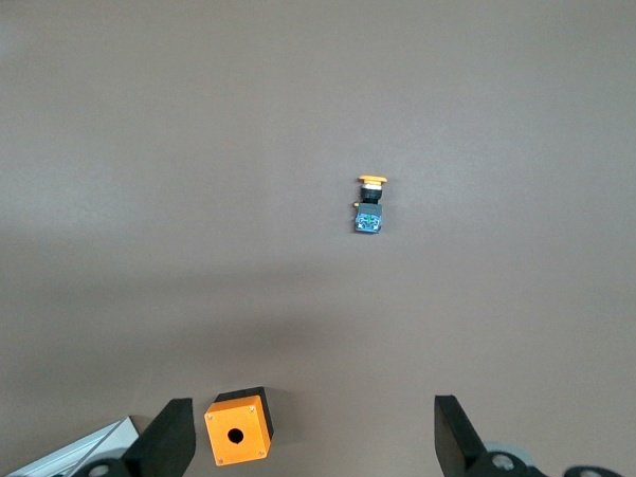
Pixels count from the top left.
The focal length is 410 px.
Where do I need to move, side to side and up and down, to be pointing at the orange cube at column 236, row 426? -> left 5.0 inches, down 8.5 inches
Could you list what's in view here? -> An orange and black box, a small part with a yellow cap, dark gripper fingers, and a whitish metallic piece at the edge.
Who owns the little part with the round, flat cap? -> Can't tell from the photo.
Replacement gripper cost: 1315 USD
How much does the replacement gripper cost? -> 1315 USD
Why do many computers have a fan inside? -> It moves air through the machine to keep its parts from overheating.
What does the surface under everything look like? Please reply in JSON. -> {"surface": "plain, smooth, greyish-beige"}
